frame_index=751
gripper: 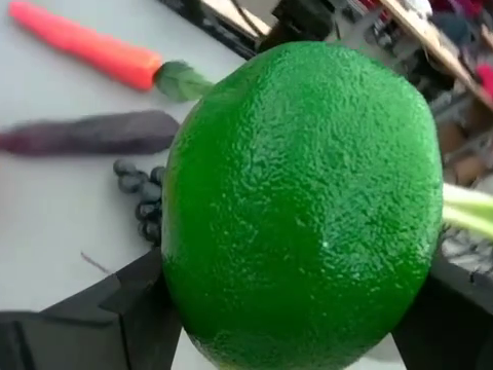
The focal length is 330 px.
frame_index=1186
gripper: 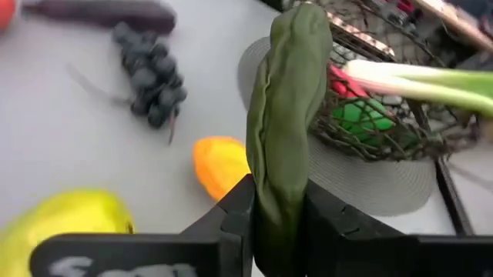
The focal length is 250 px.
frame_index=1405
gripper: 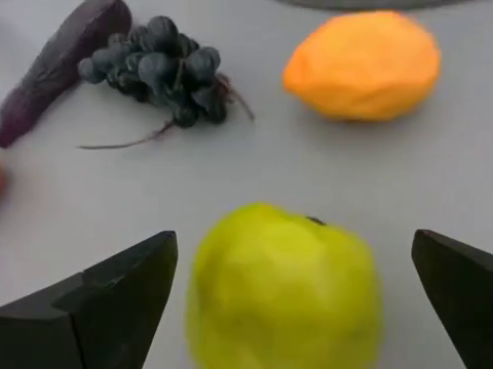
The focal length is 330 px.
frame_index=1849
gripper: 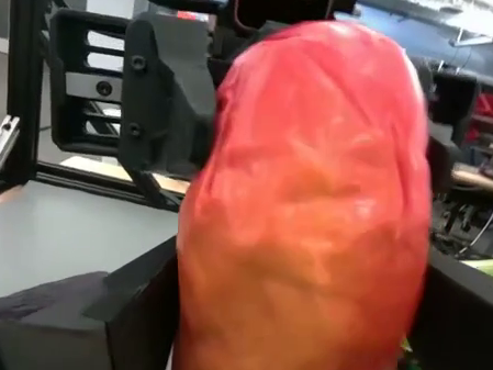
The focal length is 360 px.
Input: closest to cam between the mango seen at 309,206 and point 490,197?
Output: the mango seen at 309,206
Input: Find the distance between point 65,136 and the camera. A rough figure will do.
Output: ~15 cm
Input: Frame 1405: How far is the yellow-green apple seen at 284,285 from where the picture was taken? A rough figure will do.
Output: ~10 cm
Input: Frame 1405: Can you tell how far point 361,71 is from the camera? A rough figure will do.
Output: ~16 cm
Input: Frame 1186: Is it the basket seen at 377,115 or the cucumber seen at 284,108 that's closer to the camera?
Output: the cucumber
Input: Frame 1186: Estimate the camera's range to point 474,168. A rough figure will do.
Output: ~46 cm
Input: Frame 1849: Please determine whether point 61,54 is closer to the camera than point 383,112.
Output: no
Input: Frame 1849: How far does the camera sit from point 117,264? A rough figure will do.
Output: ~42 cm
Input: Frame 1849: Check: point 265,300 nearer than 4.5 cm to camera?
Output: no
